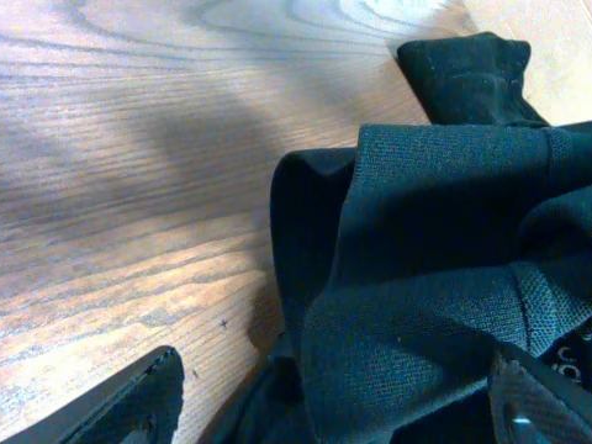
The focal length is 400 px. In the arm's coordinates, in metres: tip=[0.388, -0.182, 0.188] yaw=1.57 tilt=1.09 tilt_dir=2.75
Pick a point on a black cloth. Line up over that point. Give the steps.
Black cloth: pixel (468, 233)
Spot straight below the gripper: (300, 369)
Gap right in the image ≈ 0.047 m
Gap up in the image ≈ 0.043 m
Image right, in the arm's axes = (cos(yaw), sin(yaw)) = (cos(1.57), sin(1.57)) = (0.001, 1.000)
Image up, in the arm's axes = (-sin(yaw), cos(yaw)) = (-1.000, 0.001)
Move = gap right × image right + gap up × image up = 0.047 × (0.001, 1.000) + 0.043 × (-1.000, 0.001) = (-0.043, 0.047) m
Goal = tip + move = (0.388, -0.182) + (-0.043, 0.047) = (0.345, -0.135) m
Length of the move = √((-0.043)² + 0.047²) = 0.064 m
Lined up before moving (within 0.02 m)? 0.064 ≥ 0.02, so no
